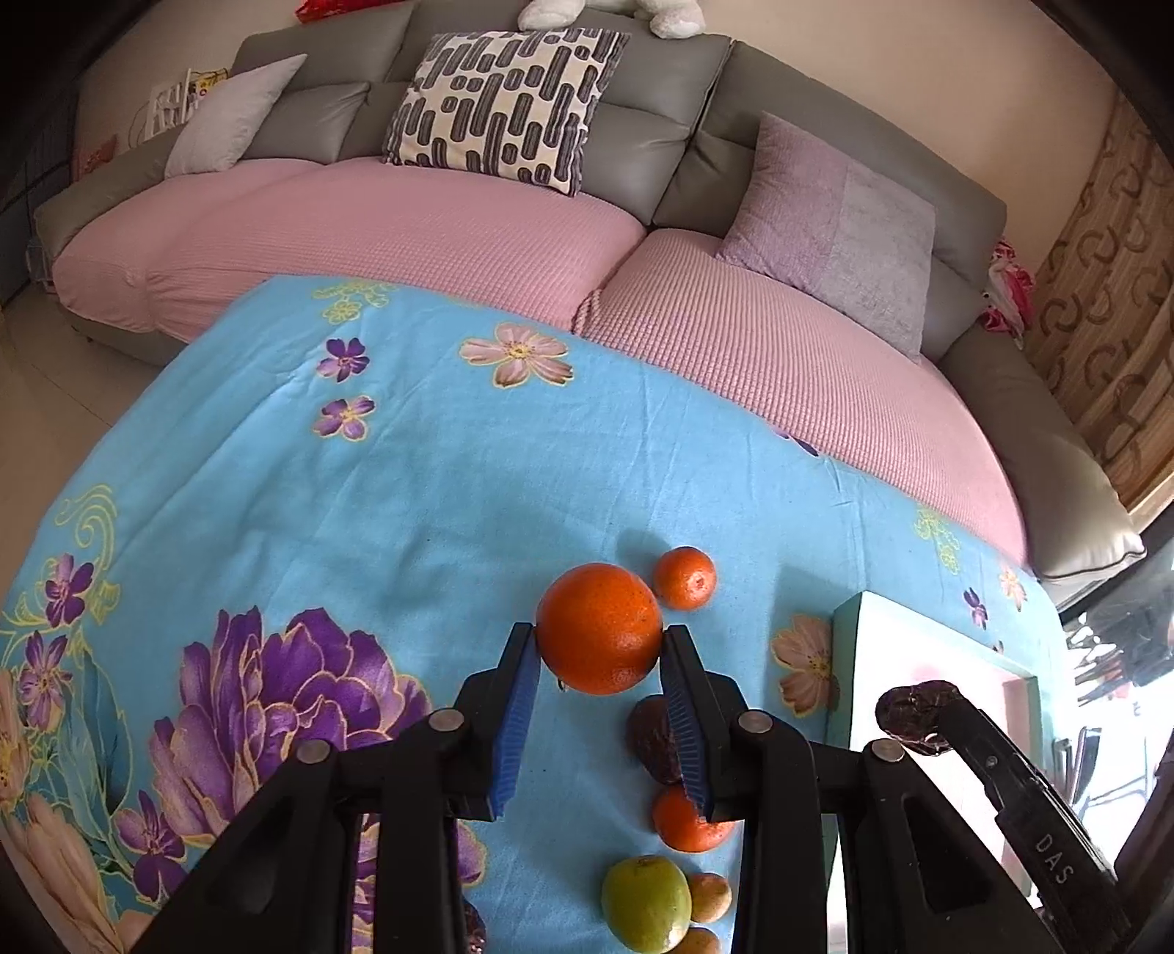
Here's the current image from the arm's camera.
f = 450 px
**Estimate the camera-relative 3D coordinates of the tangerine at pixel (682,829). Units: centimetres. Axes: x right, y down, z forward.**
(3.8, 13.5, 15.8)

